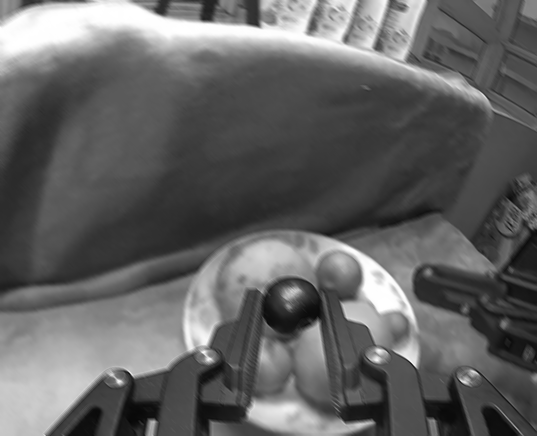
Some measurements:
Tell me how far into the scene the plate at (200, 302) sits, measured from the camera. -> Estimated at 20.6cm.
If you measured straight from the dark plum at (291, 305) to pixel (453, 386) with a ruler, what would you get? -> approx 6.5cm
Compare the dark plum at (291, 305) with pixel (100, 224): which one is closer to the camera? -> The nearer one is the dark plum at (291, 305).
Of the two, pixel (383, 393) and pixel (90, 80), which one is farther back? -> That's pixel (90, 80).
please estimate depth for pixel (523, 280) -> About 15.1cm from the camera.
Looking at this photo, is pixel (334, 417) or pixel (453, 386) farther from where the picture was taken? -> Pixel (334, 417) sits farther back.
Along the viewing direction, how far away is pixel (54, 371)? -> Depth: 15.6cm.
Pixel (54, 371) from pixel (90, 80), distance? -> Roughly 19.4cm.
